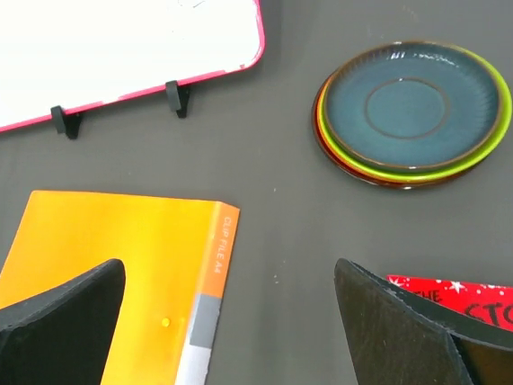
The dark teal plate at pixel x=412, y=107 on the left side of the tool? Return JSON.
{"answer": false}
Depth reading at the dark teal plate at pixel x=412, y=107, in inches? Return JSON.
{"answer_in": 12.0}
